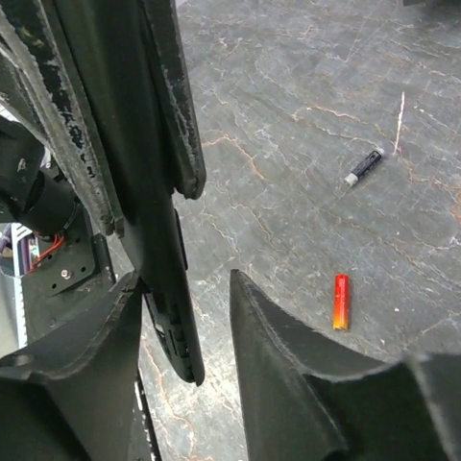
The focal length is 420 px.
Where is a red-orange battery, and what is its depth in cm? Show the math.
Location: (343, 282)
Edges: (341, 274), (341, 329)
Apparent size = 329 - 274 = 55 px
Real size ≈ 4.4 cm
Depth = focal length · real size / apparent size = 420 · 4.4 / 55 = 33.6 cm
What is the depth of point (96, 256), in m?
0.455
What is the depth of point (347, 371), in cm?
6.5
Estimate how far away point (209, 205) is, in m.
0.424
